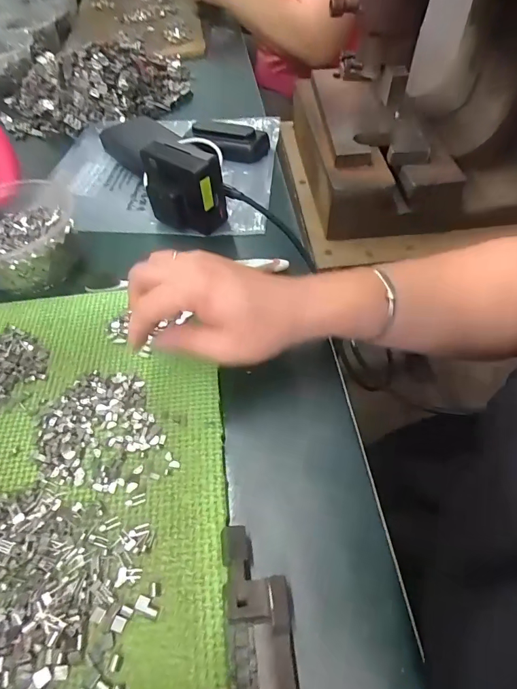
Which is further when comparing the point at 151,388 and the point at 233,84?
the point at 233,84

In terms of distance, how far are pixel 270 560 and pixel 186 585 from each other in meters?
0.048

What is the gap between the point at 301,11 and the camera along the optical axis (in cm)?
69.9

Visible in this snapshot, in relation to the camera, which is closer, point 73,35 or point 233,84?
point 233,84

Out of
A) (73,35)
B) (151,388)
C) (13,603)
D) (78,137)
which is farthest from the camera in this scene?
(73,35)

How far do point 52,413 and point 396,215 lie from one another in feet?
1.146

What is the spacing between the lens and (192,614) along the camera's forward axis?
20.4 cm

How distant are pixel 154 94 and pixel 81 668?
2.185ft

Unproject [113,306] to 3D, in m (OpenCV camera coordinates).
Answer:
(-0.125, -0.033, 0.342)

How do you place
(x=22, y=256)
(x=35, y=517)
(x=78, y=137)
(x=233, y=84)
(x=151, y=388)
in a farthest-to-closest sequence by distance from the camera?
(x=233, y=84), (x=78, y=137), (x=22, y=256), (x=151, y=388), (x=35, y=517)

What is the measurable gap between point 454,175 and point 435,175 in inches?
0.67

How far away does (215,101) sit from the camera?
781mm

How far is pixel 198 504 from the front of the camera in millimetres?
237

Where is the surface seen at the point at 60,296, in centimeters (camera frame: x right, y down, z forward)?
(-17.8, -4.3, 35.4)

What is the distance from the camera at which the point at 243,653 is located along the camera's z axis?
0.185 metres

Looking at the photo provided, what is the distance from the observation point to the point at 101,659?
19.3 cm

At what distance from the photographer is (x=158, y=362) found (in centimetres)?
30.0

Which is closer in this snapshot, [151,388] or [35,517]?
[35,517]

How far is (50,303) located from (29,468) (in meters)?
0.153

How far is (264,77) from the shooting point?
1009 mm

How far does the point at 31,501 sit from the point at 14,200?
0.982 feet

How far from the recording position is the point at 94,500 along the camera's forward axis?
0.791ft

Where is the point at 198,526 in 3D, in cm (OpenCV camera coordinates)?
(-3.5, 10.7, 23.0)
